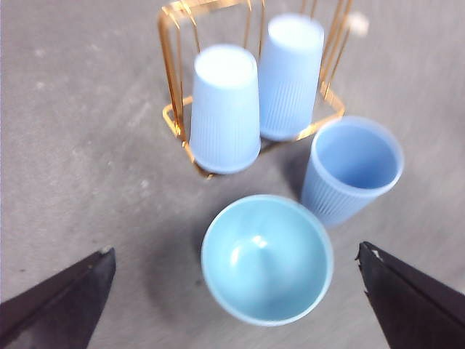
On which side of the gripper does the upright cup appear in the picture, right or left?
Right
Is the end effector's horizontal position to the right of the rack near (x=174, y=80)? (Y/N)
Y
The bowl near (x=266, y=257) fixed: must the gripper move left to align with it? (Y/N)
N
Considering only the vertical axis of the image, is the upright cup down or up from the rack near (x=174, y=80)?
Down
